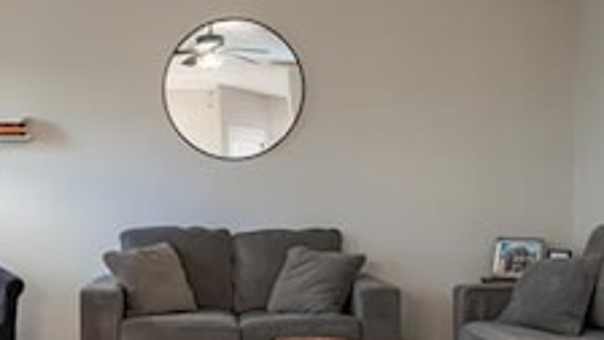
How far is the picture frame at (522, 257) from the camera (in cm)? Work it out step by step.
Opposite edges: (492, 253), (548, 253)
Real span ≈ 35.3 cm
Span in pixels = 548 - 492 = 56 px
Focal length ≈ 950 px
Distance from the camera = focal length × real span / span in pixels = 950 × 35.3 / 56 = 598.8 cm
